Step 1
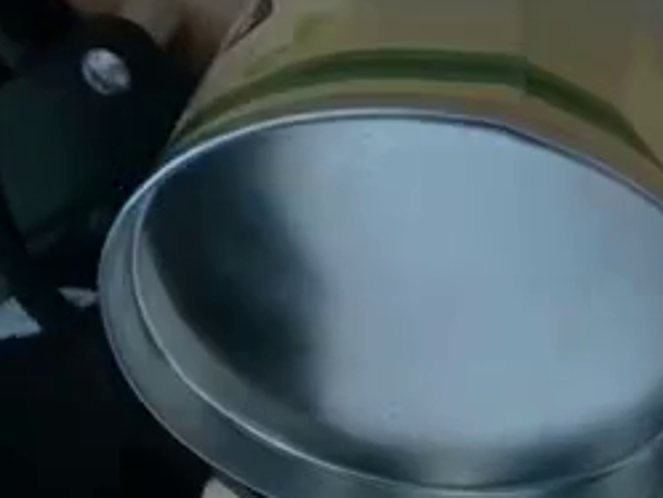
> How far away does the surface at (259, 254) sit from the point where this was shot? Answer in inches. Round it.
4
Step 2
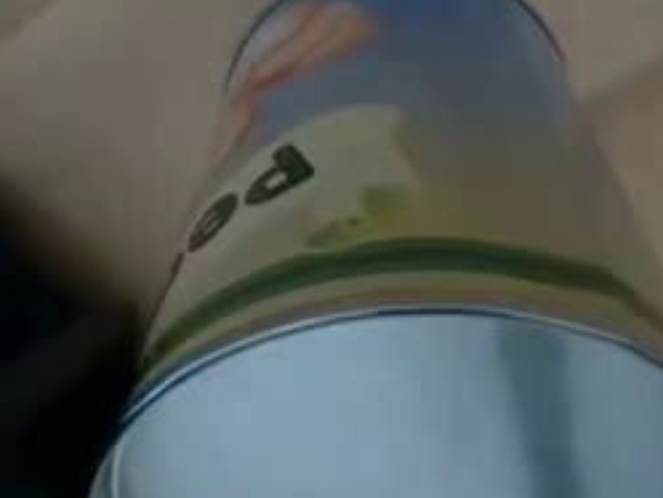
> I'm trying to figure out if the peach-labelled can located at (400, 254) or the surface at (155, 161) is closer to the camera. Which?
peach-labelled can located at (400, 254)
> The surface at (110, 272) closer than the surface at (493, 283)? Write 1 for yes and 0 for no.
0
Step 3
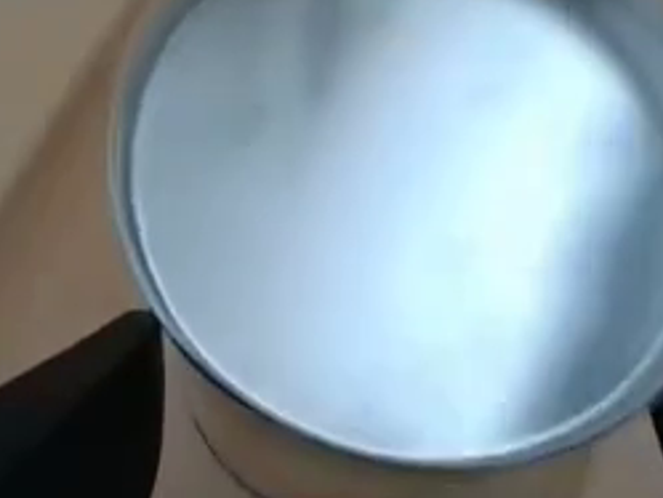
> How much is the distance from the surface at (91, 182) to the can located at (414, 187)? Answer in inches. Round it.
5
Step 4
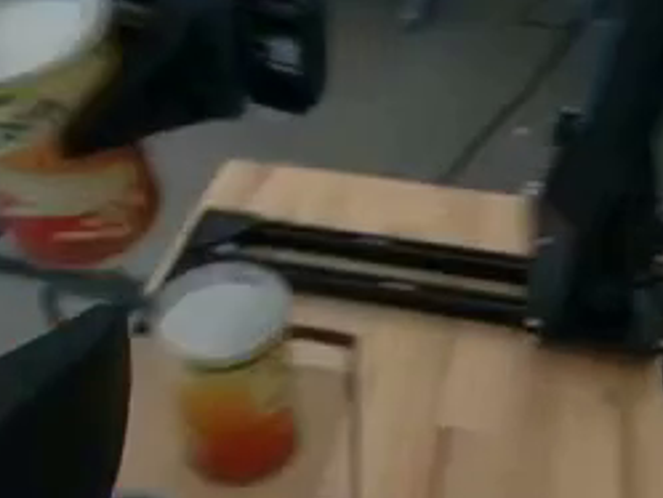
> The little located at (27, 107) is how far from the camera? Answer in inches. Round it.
11
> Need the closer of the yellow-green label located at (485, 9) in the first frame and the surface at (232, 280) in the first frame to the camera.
yellow-green label located at (485, 9) in the first frame
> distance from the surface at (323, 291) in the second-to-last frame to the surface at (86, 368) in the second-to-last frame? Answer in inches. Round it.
1
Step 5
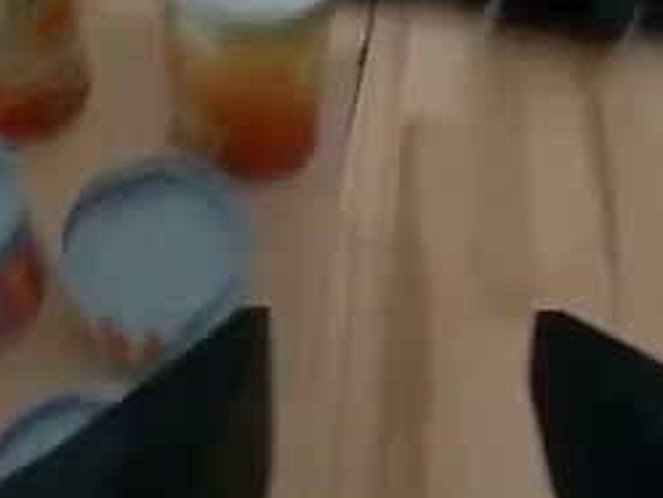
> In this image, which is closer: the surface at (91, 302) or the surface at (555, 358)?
surface at (555, 358)
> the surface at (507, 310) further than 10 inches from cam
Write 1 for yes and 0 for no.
1
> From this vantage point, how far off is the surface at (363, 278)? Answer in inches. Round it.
21
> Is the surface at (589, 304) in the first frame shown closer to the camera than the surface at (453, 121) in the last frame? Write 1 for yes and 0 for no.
1
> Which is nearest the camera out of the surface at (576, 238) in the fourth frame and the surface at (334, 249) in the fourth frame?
surface at (576, 238) in the fourth frame
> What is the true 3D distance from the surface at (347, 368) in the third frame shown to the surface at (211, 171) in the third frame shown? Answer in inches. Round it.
1
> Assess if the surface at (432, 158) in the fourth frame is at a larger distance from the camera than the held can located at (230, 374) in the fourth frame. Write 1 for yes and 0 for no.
1
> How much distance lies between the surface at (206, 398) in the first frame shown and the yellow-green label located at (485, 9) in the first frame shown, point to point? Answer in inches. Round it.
2
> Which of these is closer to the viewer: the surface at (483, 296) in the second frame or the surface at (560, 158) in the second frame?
surface at (483, 296) in the second frame
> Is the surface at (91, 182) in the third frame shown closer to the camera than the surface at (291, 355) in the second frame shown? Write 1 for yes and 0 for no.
0
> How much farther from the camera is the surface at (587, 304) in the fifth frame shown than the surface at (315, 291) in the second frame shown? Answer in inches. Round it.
18
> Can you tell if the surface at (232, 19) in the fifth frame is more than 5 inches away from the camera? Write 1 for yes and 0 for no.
1
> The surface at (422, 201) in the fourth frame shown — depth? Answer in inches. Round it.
35
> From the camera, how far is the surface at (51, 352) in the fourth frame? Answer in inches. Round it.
4
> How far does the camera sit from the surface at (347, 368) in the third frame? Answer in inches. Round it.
3
